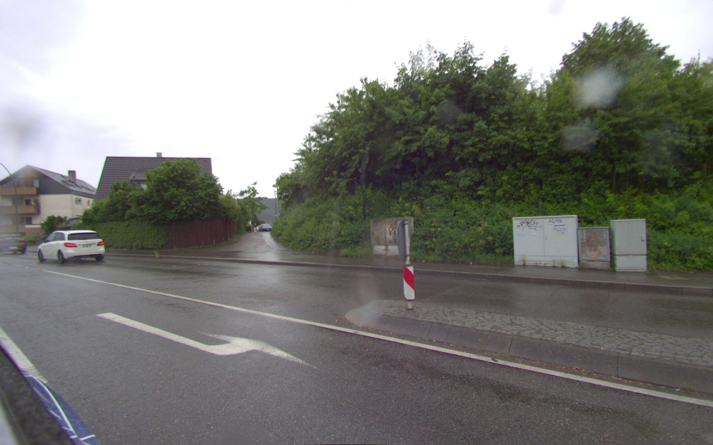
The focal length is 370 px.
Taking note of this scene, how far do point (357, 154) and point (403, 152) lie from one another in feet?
9.49

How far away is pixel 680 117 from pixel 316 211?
1530cm

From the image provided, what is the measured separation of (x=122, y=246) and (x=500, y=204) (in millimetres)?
23150

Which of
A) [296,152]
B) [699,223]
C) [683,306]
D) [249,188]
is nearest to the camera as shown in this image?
[683,306]

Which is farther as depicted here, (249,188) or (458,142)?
(249,188)

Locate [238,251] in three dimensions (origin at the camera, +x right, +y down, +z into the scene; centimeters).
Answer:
(-632, 166, 2086)

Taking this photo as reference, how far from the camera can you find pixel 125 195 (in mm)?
24637

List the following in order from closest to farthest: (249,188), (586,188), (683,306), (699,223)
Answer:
(683,306) → (699,223) → (586,188) → (249,188)

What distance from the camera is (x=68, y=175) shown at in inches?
2508

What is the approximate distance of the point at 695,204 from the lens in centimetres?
1171

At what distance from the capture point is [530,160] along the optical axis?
641 inches

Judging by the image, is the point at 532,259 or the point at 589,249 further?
the point at 532,259

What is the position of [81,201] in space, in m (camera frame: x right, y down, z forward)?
(-43.54, -3.17, 59.80)

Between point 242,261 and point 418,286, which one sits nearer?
point 418,286

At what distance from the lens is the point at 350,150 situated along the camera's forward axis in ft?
57.1

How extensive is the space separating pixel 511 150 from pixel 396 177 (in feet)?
17.1

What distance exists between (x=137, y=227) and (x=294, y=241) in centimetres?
1116

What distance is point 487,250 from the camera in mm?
12845

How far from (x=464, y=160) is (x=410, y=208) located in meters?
3.67

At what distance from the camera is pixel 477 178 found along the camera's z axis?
49.5 ft

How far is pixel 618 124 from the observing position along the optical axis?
43.7 ft

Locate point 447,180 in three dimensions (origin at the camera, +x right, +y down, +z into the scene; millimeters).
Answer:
(4386, -1789, 16892)

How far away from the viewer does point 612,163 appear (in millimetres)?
13915
